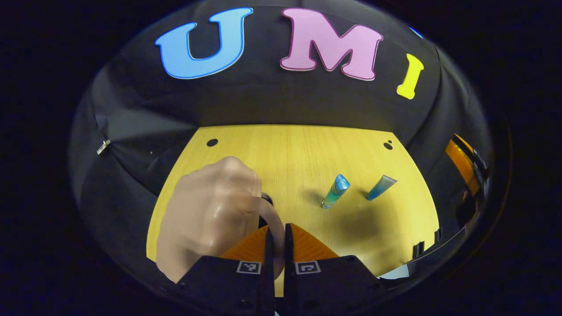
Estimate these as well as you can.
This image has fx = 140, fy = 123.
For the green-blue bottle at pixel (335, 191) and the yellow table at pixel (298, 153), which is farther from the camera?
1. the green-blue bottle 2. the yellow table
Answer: 2
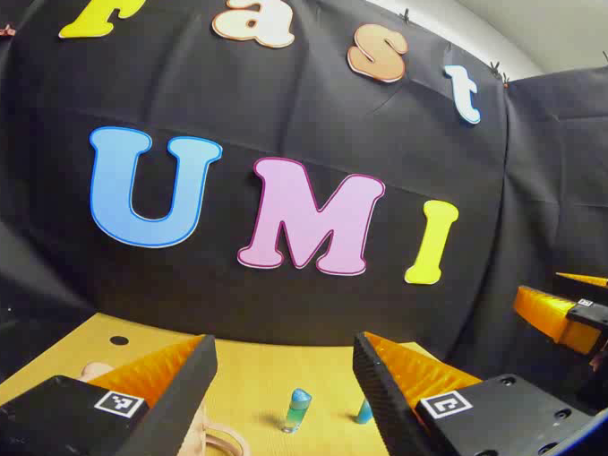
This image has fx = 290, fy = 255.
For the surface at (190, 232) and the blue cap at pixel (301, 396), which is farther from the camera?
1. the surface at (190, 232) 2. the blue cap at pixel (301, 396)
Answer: 1
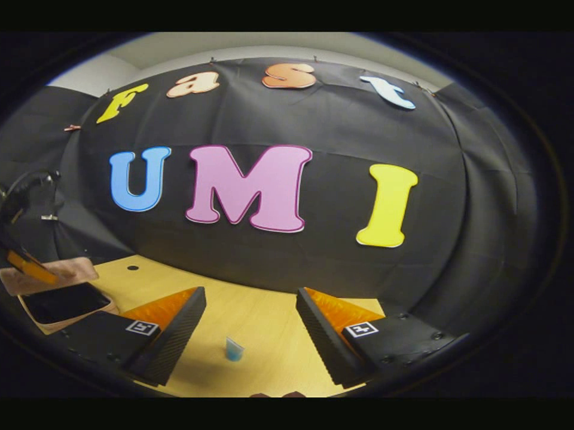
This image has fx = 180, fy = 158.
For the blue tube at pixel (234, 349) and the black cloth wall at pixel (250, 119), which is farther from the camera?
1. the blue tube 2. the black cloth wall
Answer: 2
